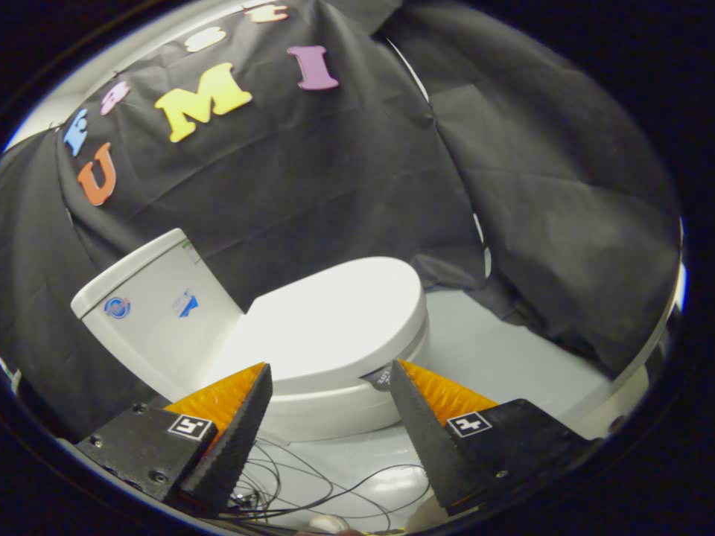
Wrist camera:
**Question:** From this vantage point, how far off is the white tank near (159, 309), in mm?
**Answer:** 352

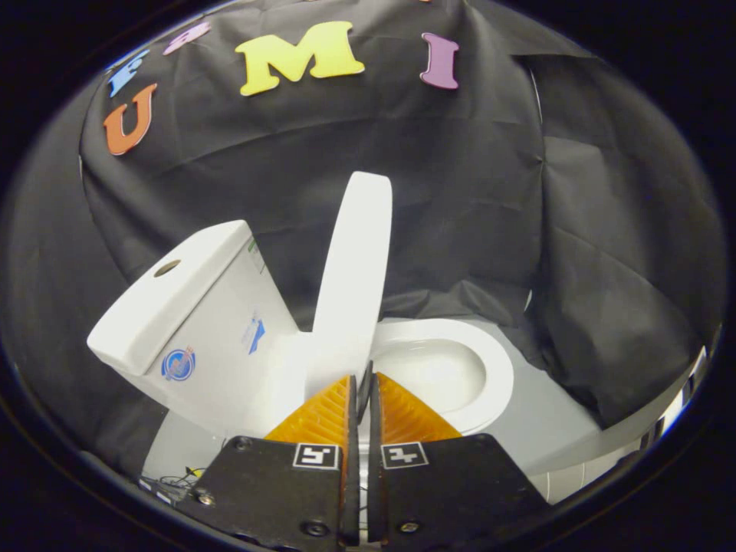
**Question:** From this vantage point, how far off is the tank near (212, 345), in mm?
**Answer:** 272

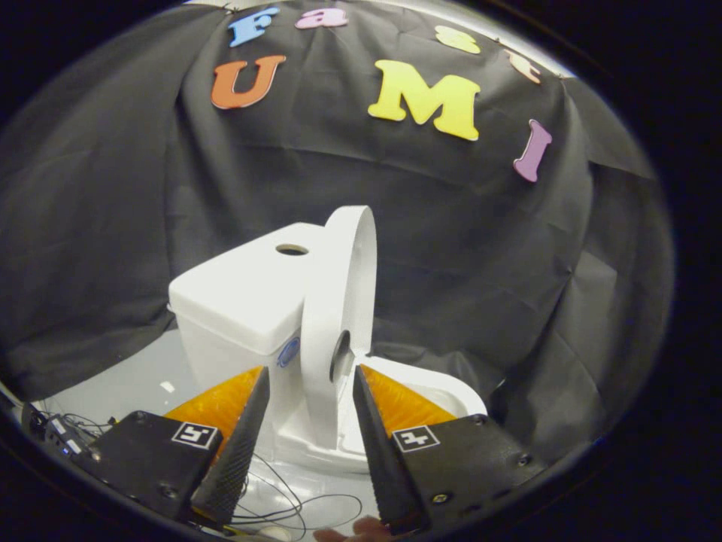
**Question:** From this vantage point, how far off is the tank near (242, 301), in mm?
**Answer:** 194

